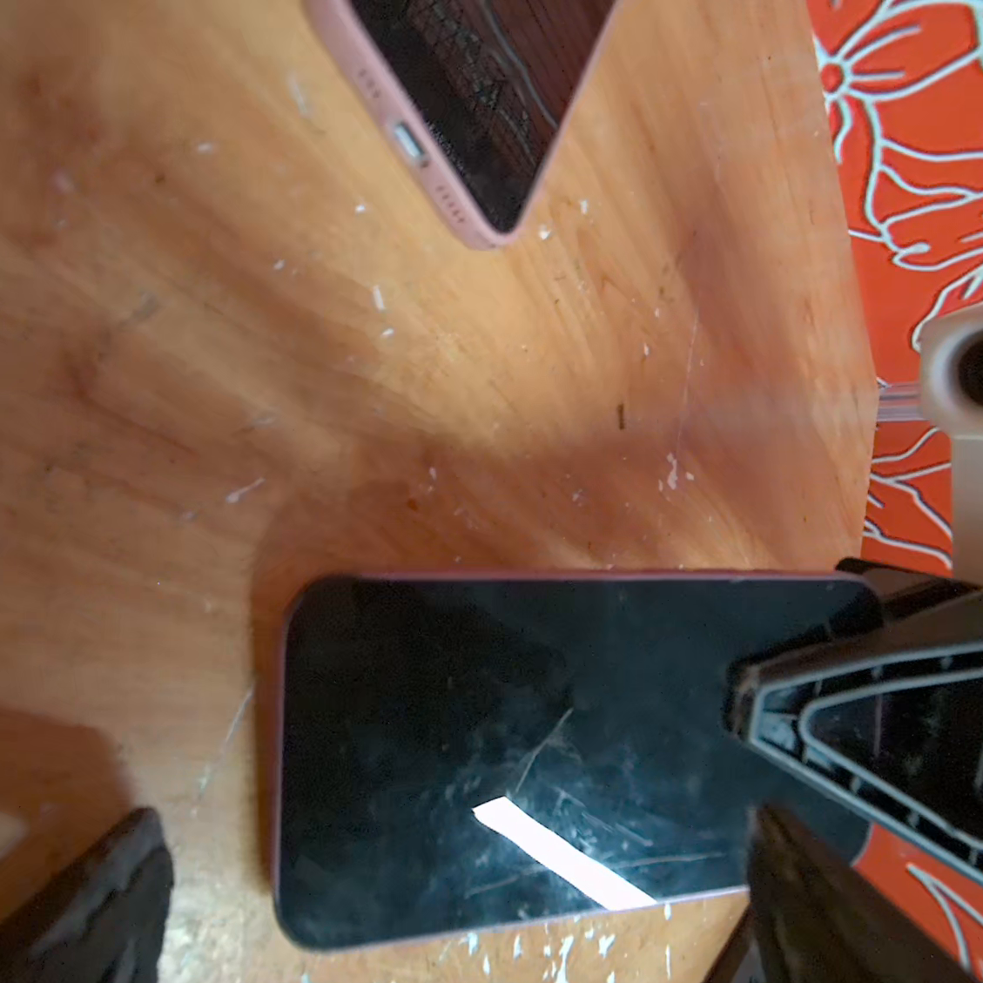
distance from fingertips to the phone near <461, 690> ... 3.1 centimeters
